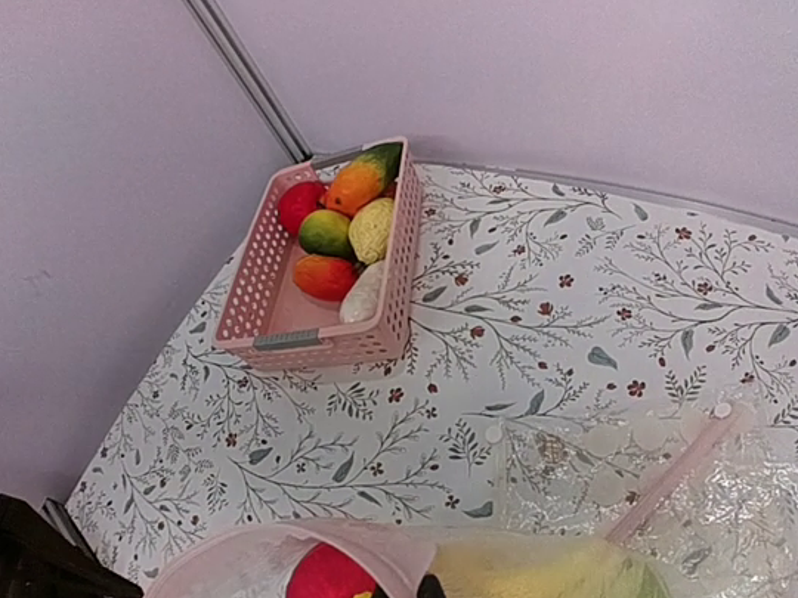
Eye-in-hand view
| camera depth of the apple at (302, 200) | 25.3 inches. |
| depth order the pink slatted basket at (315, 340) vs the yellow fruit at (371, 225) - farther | The yellow fruit. |
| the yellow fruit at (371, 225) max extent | 2.8 inches. |
